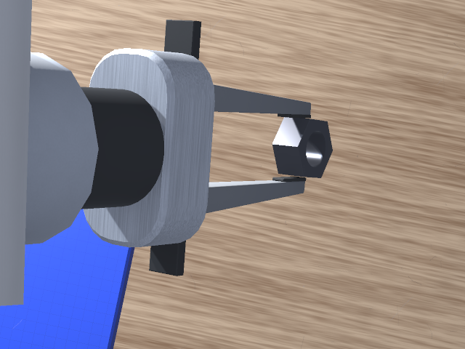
**Question:** Which one is farther, camera-wise: the nut at (x=302, y=147) or the surface at (x=253, y=225)?
**Answer:** The surface at (x=253, y=225) sits farther back.

**Question:** Depth of the surface at (x=295, y=139) from the viewer?
**Answer:** I'd say 63.3 cm.

**Question:** If you measured straight from the nut at (x=302, y=147) to the surface at (x=295, y=139) with a ruler, what would you get?
**Answer:** Somewhere around 0.6 cm.

**Question:** how far away is the surface at (x=302, y=153) from the surface at (x=297, y=131)
**Answer:** Straight line: 1.2 cm.

**Question:** Estimate the real-world distance between the surface at (x=336, y=334) and the surface at (x=253, y=225).
**Answer:** roughly 18.1 cm

**Question:** Tell me the distance from the camera to the surface at (x=336, y=334).
**Answer:** Roughly 154.4 cm.

